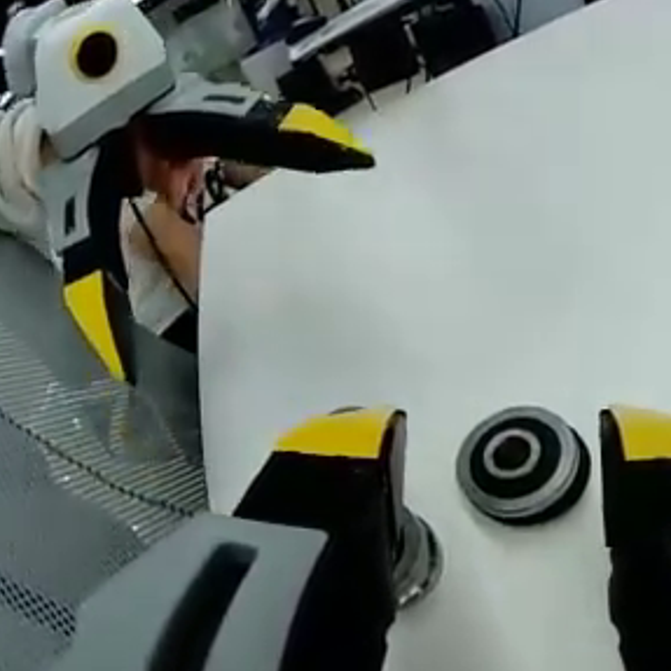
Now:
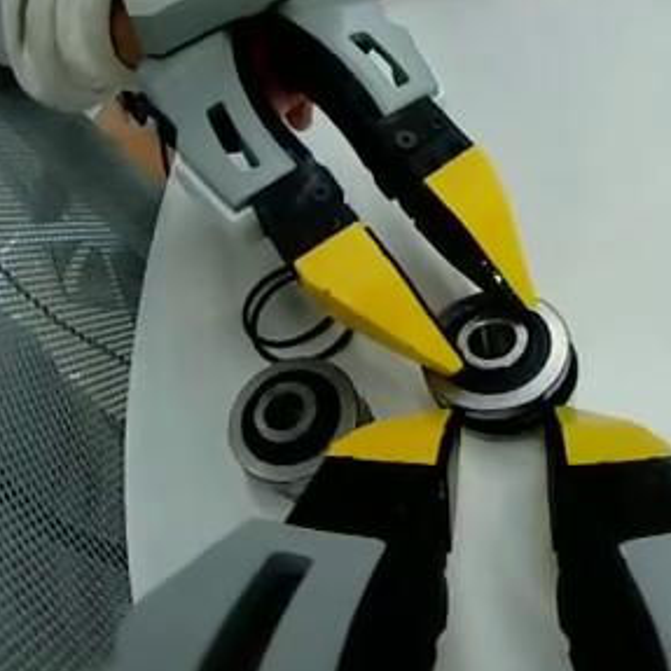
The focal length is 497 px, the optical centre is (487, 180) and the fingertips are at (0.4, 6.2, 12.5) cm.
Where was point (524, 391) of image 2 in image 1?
[544, 486]
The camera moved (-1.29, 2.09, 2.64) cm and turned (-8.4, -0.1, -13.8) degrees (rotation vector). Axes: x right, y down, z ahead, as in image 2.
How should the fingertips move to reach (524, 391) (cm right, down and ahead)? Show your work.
Same point in image 1: (544, 486)
Lens distortion: too large to triangulate
Depth by eye ≈ 11.6 cm
Right of the camera ≈ 0.9 cm
Down from the camera ≈ 5.3 cm
From the fingertips = (right, down, depth) − fingertips = (0.9, 5.3, 11.6) − (0.4, 6.2, 12.5) = (0.5, -0.9, -0.9) cm
If I closed now, would that point be between the fingertips? yes
